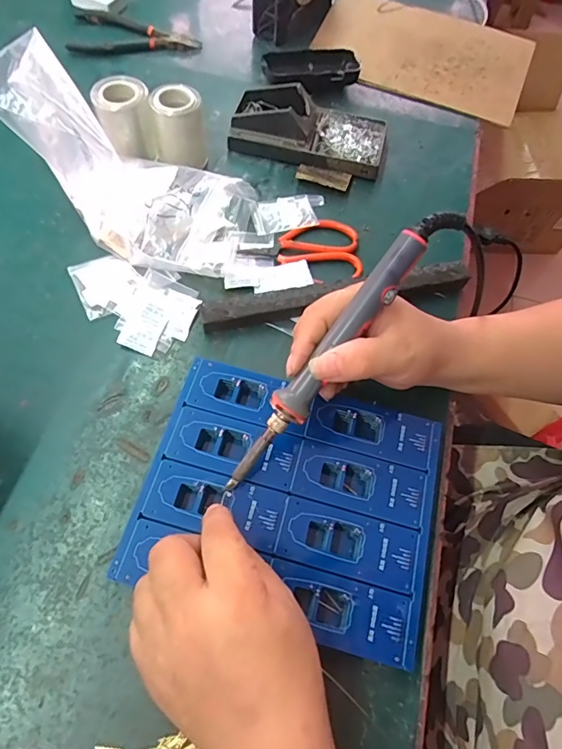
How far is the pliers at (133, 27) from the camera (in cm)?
55.6
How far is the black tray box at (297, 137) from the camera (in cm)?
48.8
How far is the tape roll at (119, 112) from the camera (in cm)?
44.8
